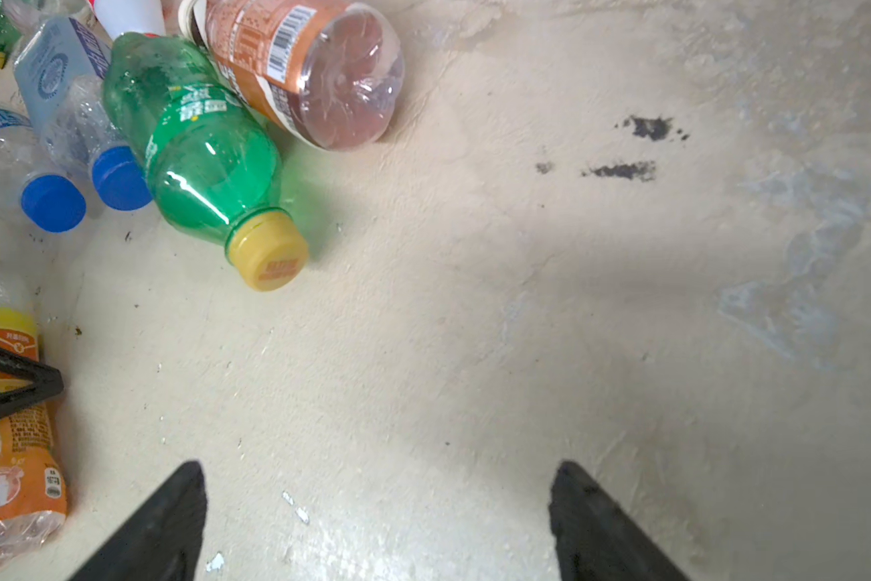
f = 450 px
(1) narrower than 2.4 centimetres, the green bottle at (205, 151)?
Solution: no
(2) What's the camera depth reading for the green bottle at (205, 151) in centimeters? Round it. Don't use digits.
Solution: twenty centimetres
